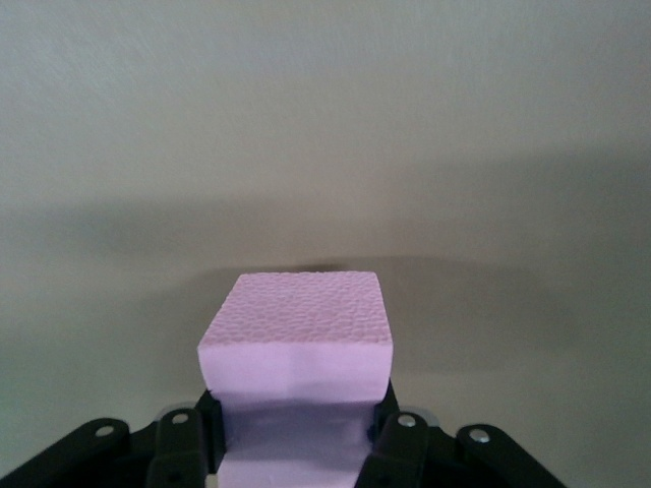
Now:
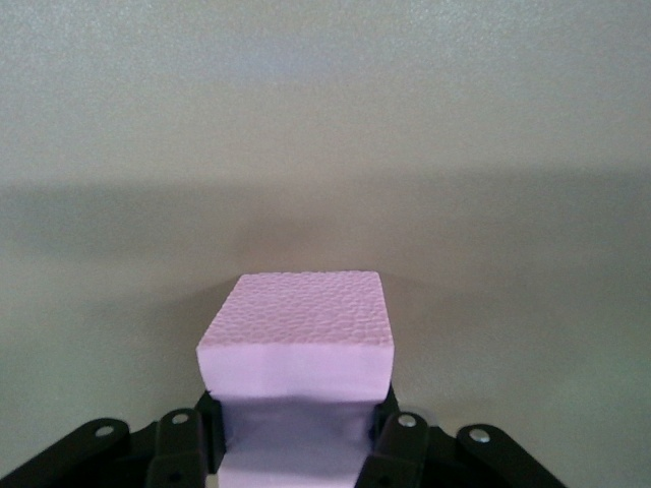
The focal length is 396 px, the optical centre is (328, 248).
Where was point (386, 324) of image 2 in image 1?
moved
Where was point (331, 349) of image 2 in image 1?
moved
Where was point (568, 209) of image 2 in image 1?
[491, 267]
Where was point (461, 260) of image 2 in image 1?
[414, 309]
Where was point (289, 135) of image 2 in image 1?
[276, 230]
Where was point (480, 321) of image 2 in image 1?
[435, 353]
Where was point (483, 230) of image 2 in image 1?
[428, 286]
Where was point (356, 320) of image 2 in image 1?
moved
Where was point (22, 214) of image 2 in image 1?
[89, 296]
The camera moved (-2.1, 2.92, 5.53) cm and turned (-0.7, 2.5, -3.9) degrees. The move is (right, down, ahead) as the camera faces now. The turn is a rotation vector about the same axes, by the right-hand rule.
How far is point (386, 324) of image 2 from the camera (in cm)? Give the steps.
Same point in image 1: it moved, so can't triangulate
Depth by eye ≈ 12.7 cm
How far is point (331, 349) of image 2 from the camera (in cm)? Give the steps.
Same point in image 1: it moved, so can't triangulate
Depth by eye ≈ 11.5 cm
